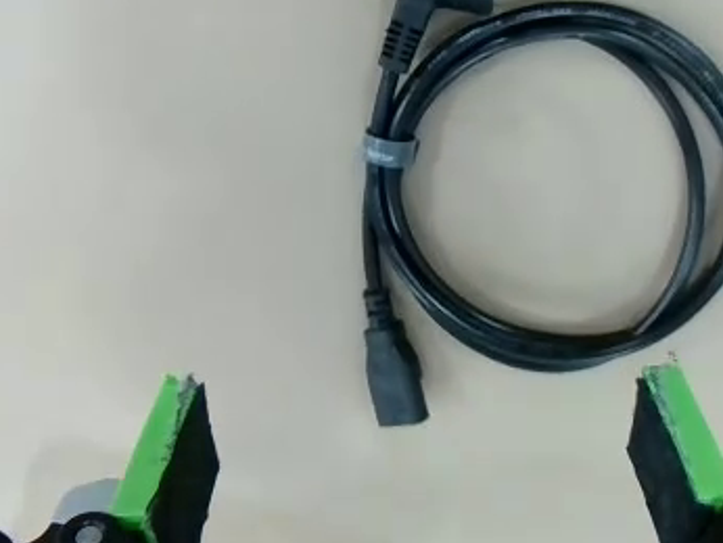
**How far does the camera sit from point (105,364)?
[1] 19 centimetres [2] 39 centimetres**
[2]

**How far does the camera sit from point (285,393)?
[1] 36 centimetres [2] 58 centimetres**
[1]

**How far does the camera sit from point (9,124)?
[1] 36 centimetres [2] 51 centimetres**
[1]

**How far does the camera sit from point (517,349)?
[1] 31 centimetres [2] 5 centimetres [3] 10 centimetres [4] 17 centimetres**
[1]

**How far does the camera sit from point (174,433)?
[1] 51 centimetres [2] 13 centimetres [3] 103 centimetres [4] 25 centimetres**
[2]

**How far does the camera sit from point (178,207)?
[1] 34 centimetres [2] 52 centimetres**
[1]

**please estimate depth for point (312,487)
[1] 23 centimetres [2] 38 centimetres**
[2]

